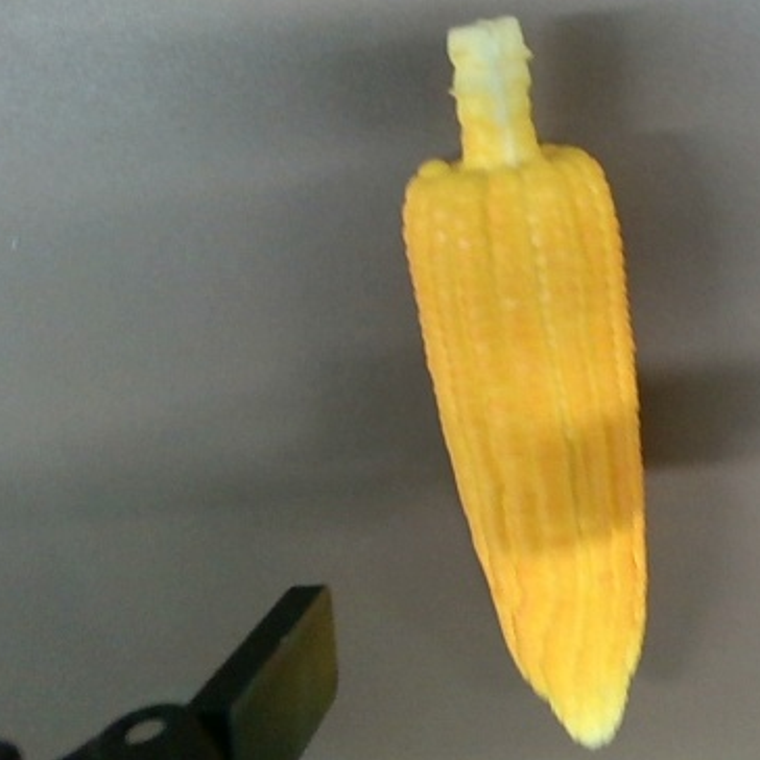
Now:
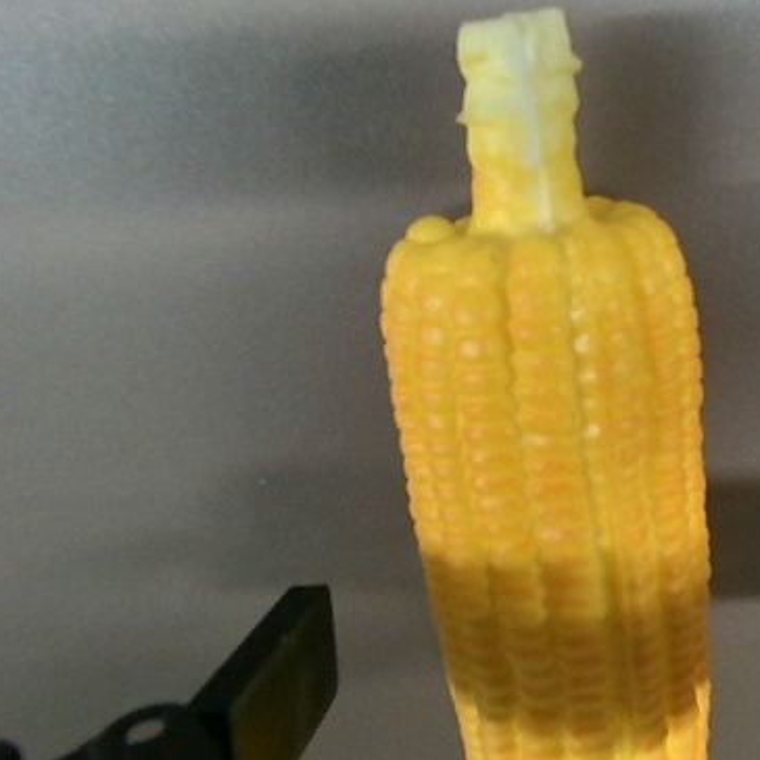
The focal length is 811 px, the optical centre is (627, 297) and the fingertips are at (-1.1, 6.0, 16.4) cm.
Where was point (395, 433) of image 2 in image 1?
[416, 310]
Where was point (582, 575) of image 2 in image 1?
[545, 396]
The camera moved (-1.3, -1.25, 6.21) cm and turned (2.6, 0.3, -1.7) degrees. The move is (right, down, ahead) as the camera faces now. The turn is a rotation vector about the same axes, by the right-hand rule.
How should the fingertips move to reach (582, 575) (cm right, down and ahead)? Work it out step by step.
Match in image 1: (545, 396)
Lens distortion: small
With the camera's turn undone = (545, 396) rotated by (-2.6, -0.3, 1.7) degrees = (537, 431)
Disparity in y = 431 - 575 = -144 px
Pixels from centre = 431 - 297 = 134 px
Depth = (focal length × move down - pixels from centre × move ahead) / disparity = (811 × (-1.25) - 134 × 6.21) / (-144) = (-1013.75 - 832.14) / (-144) = -1845.89 / (-144) = 12.8 cm
Right of the camera = (x - centre x) × depth / focal length = (582 - 627) × 12.8 / 811 = -0.7 cm
Down from the camera = (y - centre y) × depth / focal length = (575 - 297) × 12.8 / 811 = 4.4 cm
Offset = (right, down, depth) - fingertips = (-0.7, 4.4, 12.8) - (-1.1, 6.0, 16.4) = (0.4, -1.6, -3.6) cm
Would the fingertips close on that exact spot? no
